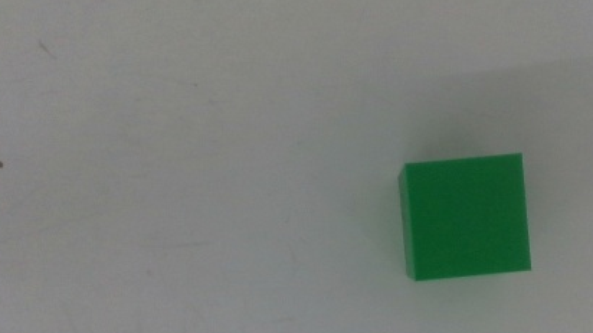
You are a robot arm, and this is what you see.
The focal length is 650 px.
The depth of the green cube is 26.7 cm.
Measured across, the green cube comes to 5.0 cm.
